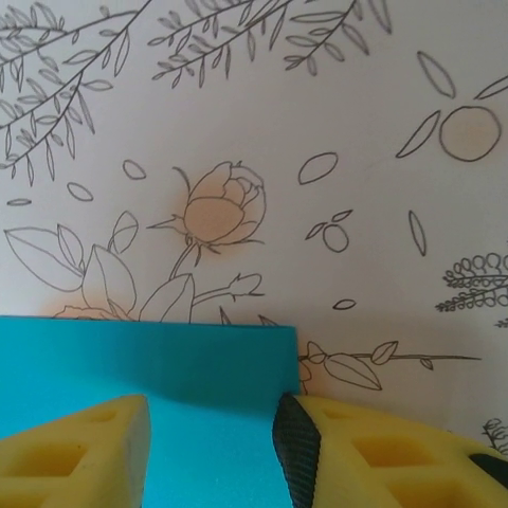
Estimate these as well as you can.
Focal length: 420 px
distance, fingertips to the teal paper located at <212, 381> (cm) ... 0.7
